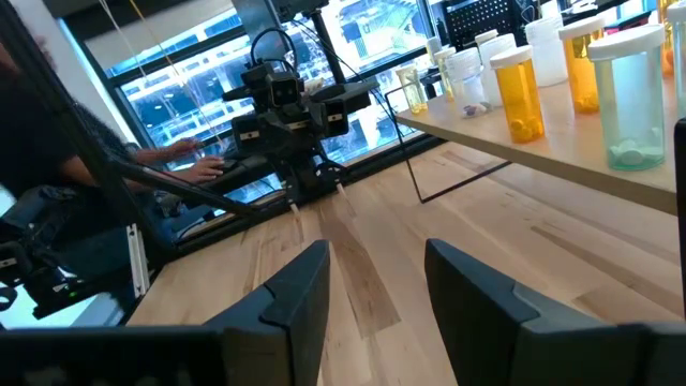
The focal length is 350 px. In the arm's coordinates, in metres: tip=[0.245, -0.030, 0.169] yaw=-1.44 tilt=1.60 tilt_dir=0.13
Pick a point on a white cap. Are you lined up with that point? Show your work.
White cap: at (637, 39)
Where the gripper would land, going straight down: below the picture
Offset right in the picture: about 0.128 m
Offset up in the picture: about 0.064 m
Picture right, in the arm's axes = (cos(yaw), sin(yaw)) = (cos(-1.44), sin(-1.44)) = (0.130, -0.991)
Picture up, in the arm's axes = (-sin(yaw), cos(yaw)) = (0.991, 0.130)
Move = offset right * picture right + offset up * picture up = 0.128 * (0.130, -0.991) + 0.064 * (0.991, 0.130) = (0.080, -0.119) m
Goal = tip + move = (0.245, -0.030) + (0.080, -0.119) = (0.325, -0.149) m
Length of the move = sqrt(0.080^2 + (-0.119)^2) = 0.143 m
Lined up (within 0.02 m)? 0.143 >= 0.02, so no
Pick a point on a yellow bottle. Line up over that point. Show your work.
Yellow bottle: at (510, 63)
Where the gripper would land, going straight down: below the picture
Offset right in the picture: about 0.106 m
Offset up in the picture: about 0.138 m
Picture right, in the arm's axes = (cos(yaw), sin(yaw)) = (cos(-1.44), sin(-1.44)) = (0.130, -0.991)
Picture up, in the arm's axes = (-sin(yaw), cos(yaw)) = (0.991, 0.130)
Move = offset right * picture right + offset up * picture up = 0.106 * (0.130, -0.991) + 0.138 * (0.991, 0.130) = (0.151, -0.087) m
Goal = tip + move = (0.245, -0.030) + (0.151, -0.087) = (0.396, -0.117) m
Length of the move = sqrt(0.151^2 + (-0.087)^2) = 0.174 m
Lined up to begin with (within 0.02 m)? 0.174 >= 0.02, so no
